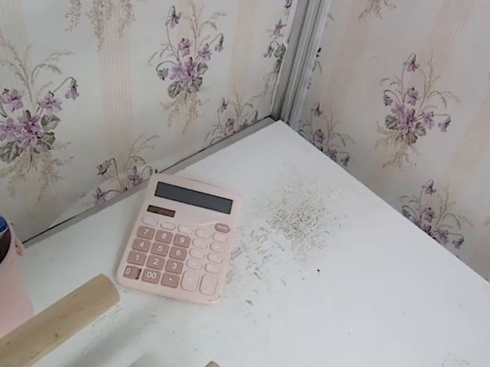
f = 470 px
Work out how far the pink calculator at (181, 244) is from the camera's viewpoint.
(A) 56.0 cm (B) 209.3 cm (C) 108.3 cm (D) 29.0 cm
A
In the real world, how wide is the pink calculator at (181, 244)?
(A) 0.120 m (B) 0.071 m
A
